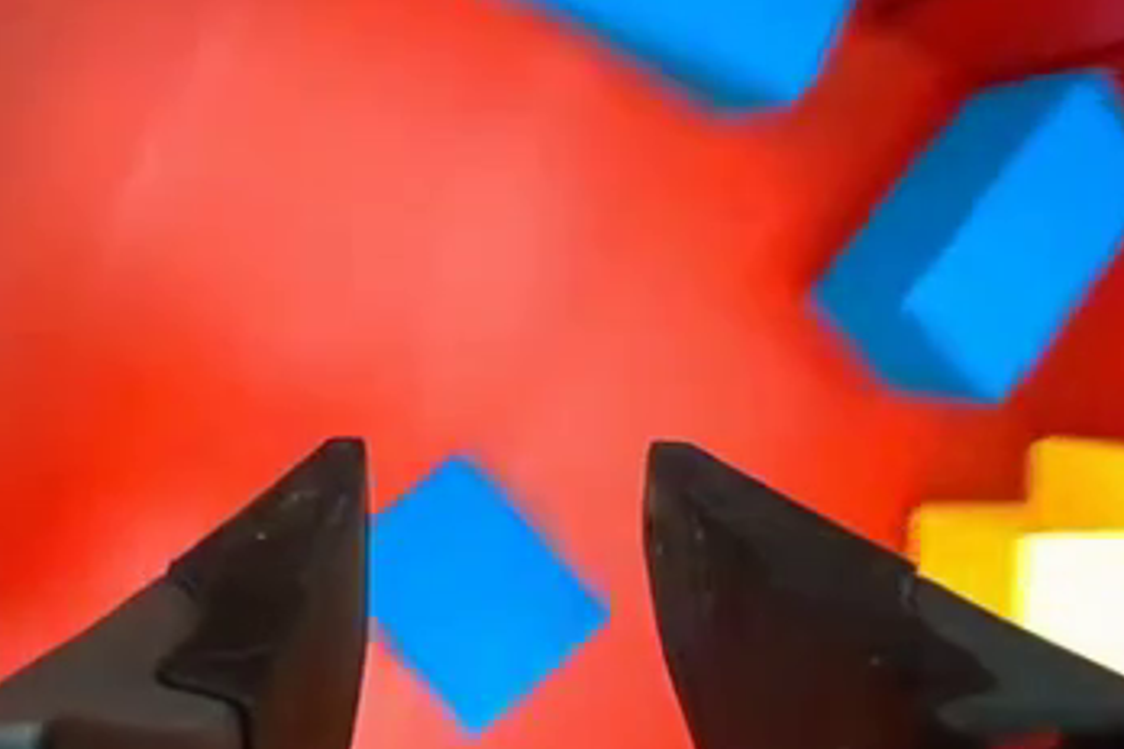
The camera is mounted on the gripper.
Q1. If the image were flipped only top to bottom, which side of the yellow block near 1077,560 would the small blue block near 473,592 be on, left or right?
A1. left

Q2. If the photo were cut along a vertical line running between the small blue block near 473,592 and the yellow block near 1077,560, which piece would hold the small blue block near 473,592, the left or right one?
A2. left

